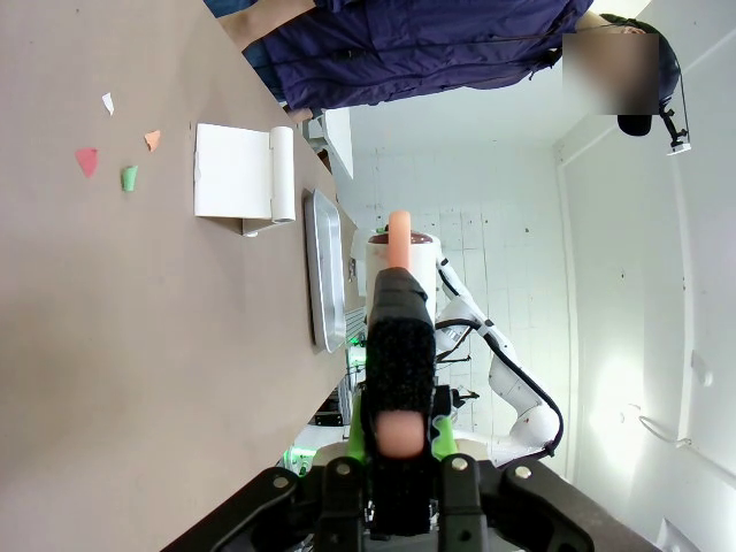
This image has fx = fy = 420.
Question: For my depth test, please say which of pixel 591,130 and the table at 139,368 is the farther object.
Answer: Pixel 591,130

Question: Is the stand at 239,173 nearer the camera than pixel 178,190, or is it the reverse?
Answer: Pixel 178,190

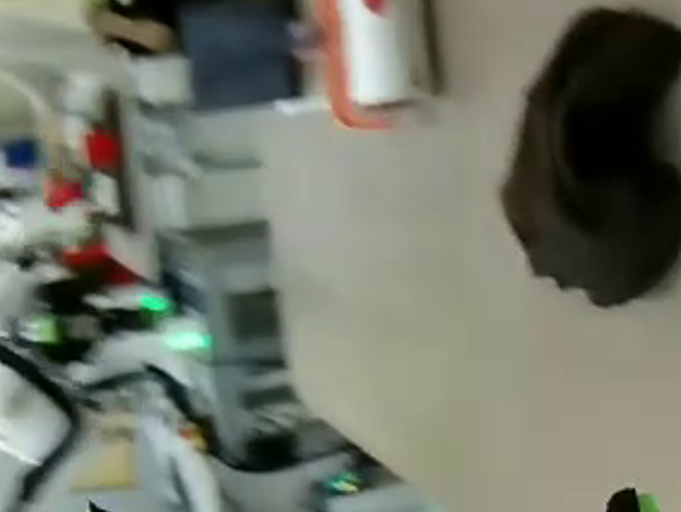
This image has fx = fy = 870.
Question: For my depth test, please say which of the cloth at 605,150 and the roller at 366,32 is the farther object.
Answer: The roller

Question: Is pixel 410,263 nearer the camera than pixel 121,188, or is it the reverse?
Answer: Pixel 410,263

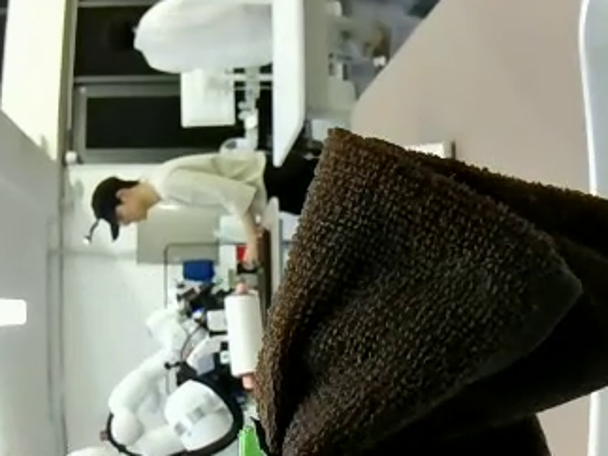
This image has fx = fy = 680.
Question: For my depth test, please say which of pixel 309,313 and pixel 475,78 is the farther object.
Answer: Pixel 475,78

Question: Is pixel 72,342 nearer the camera than pixel 364,16, or is it the reverse?
Answer: Pixel 364,16

